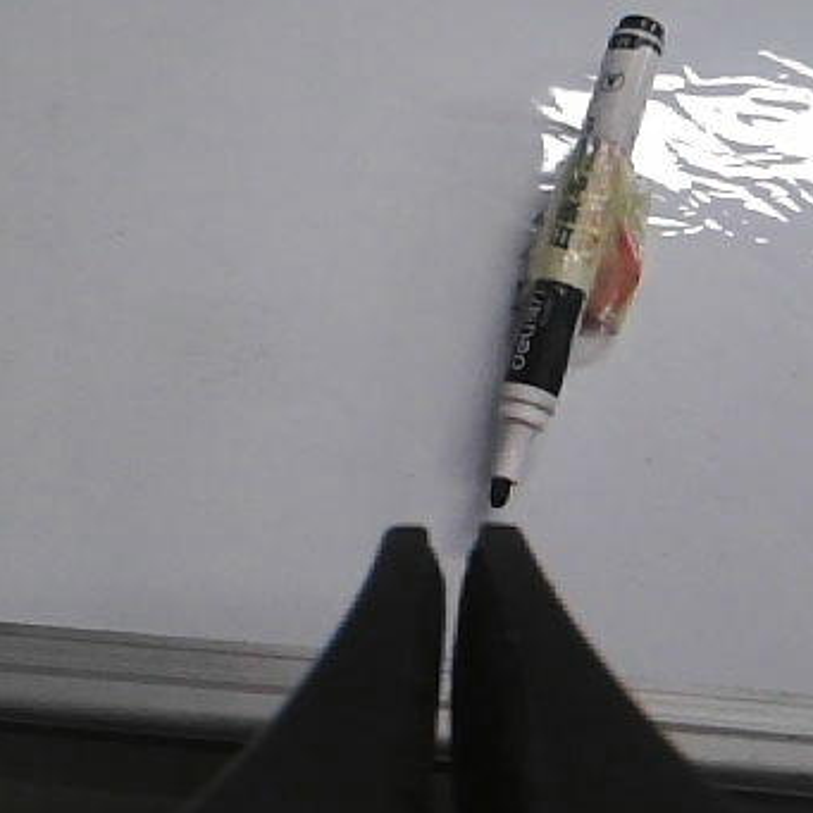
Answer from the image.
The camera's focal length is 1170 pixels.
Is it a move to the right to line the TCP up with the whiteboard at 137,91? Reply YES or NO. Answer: NO
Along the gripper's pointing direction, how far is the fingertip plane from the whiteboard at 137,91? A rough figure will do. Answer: 24 cm
